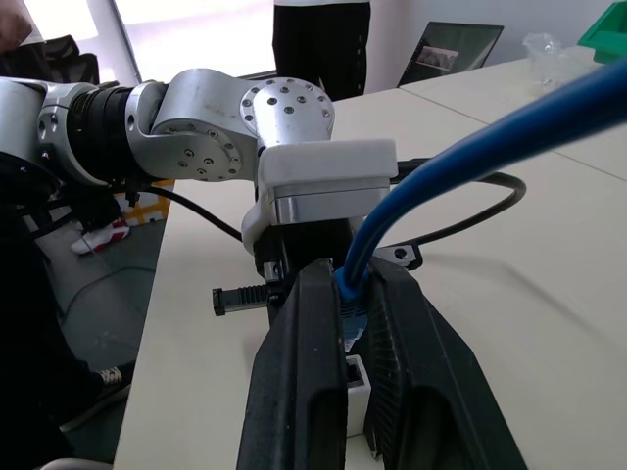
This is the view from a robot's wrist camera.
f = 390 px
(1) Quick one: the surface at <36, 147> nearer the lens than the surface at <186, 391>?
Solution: no
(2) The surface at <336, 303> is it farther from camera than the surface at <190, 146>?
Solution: no
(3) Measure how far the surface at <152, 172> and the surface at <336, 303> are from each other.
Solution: approx. 20.7 cm
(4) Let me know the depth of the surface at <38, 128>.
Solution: approx. 23.9 cm
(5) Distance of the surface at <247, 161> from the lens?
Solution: approx. 23.0 cm
